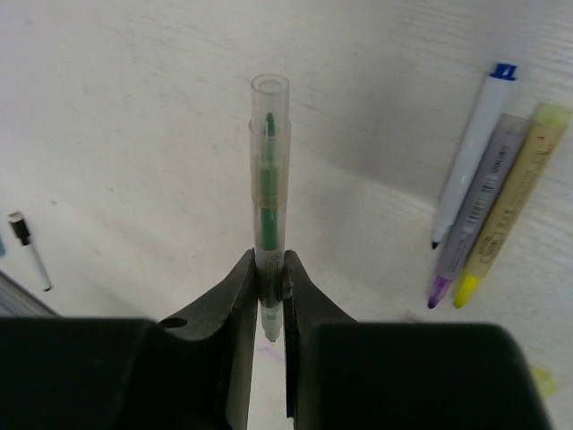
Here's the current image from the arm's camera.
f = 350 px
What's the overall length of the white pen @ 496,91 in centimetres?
8.7 centimeters
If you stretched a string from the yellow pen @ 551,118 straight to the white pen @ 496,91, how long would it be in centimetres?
2.2 centimeters
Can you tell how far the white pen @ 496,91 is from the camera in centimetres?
13.7 centimeters
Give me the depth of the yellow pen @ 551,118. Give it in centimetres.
13.2 centimeters
